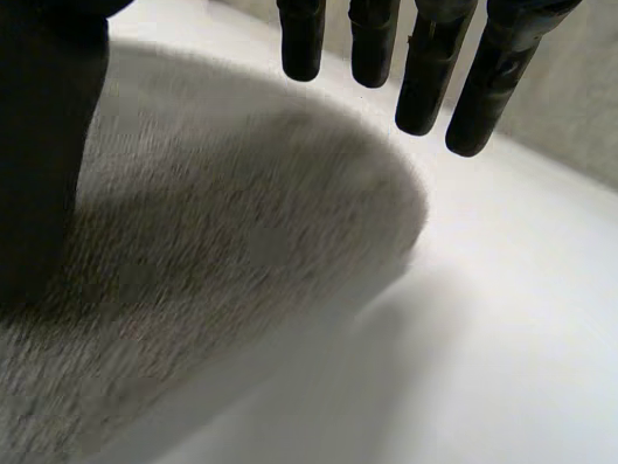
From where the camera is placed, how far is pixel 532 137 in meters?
0.616

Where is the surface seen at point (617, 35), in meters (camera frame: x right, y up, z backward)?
(0.348, 0.222, -0.541)

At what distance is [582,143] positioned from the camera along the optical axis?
0.585 m

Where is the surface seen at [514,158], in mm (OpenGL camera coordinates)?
(243, 87, -559)

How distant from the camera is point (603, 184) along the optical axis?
0.580 meters

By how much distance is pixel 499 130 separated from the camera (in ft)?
2.089

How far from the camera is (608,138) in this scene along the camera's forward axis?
22.37 inches

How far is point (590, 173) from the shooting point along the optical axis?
587 millimetres

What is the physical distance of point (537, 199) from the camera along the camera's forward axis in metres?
0.499

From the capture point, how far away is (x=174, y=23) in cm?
67.8

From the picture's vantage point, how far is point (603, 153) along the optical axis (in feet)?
1.883

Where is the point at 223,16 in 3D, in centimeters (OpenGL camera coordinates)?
(-14.7, 36.9, -78.8)
